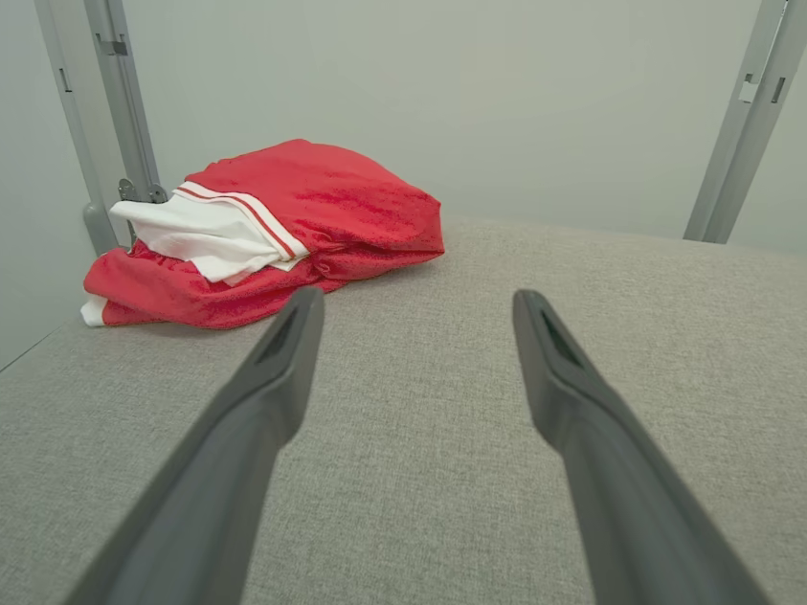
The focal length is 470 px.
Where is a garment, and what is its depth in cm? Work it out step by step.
Pixel: (295, 215)
Edges: (89, 292), (404, 182)
Span in the image = sqrt((404 - 89)^2 + (292 - 182)^2) = 334 px
Physical span: about 23.7 cm
Depth = focal length * physical span / span in the image = 470 * 23.7 / 334 = 33.4 cm
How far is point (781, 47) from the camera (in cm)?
60.7
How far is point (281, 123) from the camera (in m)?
0.801
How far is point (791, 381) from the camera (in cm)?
27.3
